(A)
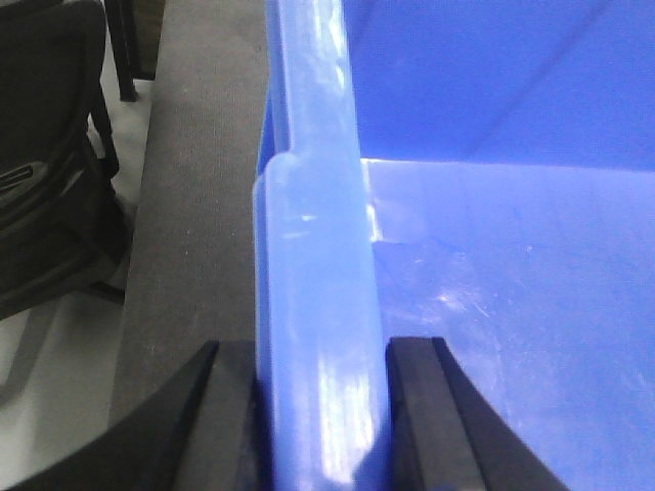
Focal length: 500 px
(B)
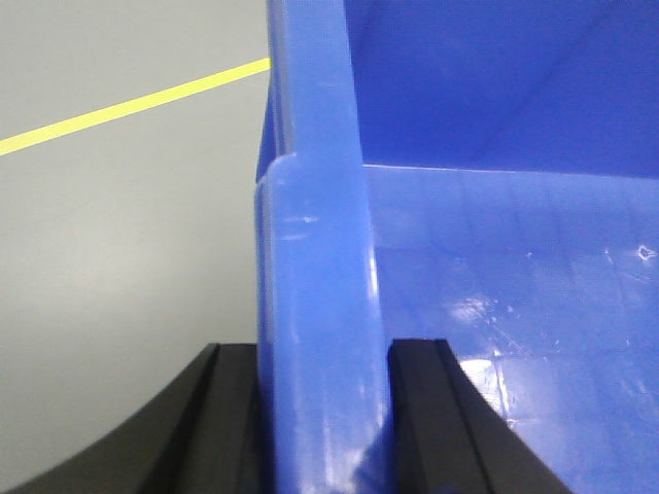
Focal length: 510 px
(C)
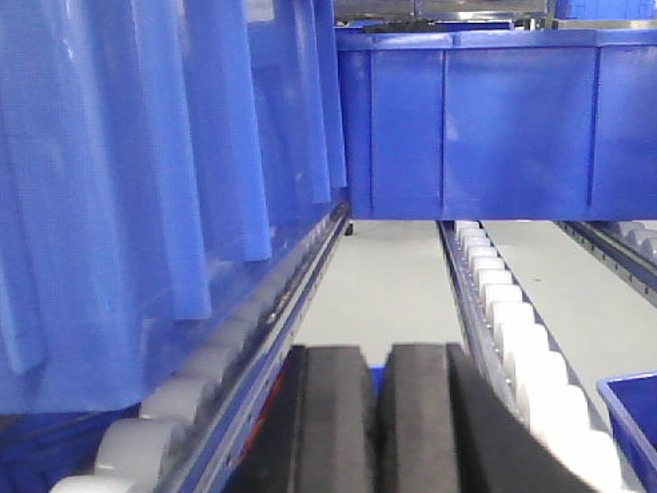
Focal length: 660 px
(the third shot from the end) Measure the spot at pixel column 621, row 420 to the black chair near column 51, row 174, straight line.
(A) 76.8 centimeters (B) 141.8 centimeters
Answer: A
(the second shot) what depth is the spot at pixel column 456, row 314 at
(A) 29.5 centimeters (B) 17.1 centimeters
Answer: A
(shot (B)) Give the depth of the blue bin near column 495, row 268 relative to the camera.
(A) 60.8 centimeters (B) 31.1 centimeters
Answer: B
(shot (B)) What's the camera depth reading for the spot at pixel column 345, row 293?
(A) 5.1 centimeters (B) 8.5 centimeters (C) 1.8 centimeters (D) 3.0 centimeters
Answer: B
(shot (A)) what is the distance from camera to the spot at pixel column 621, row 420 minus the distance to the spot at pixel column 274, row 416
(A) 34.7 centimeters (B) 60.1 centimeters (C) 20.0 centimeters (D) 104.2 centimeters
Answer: C
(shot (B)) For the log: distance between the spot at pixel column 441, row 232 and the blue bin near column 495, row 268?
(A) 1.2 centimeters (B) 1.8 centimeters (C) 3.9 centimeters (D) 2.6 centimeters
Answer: C
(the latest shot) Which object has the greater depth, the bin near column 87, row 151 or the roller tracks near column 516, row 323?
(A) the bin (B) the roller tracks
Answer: B
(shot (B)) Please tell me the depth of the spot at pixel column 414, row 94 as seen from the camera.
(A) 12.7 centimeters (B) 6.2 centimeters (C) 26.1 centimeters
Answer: C
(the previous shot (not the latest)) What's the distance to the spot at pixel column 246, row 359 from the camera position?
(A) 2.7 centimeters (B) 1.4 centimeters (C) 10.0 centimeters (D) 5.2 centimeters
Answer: C
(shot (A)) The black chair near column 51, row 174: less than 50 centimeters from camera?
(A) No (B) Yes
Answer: A
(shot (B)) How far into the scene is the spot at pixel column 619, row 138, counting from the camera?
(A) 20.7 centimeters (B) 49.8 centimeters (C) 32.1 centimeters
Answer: C
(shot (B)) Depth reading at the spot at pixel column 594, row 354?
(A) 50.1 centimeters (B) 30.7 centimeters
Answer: B
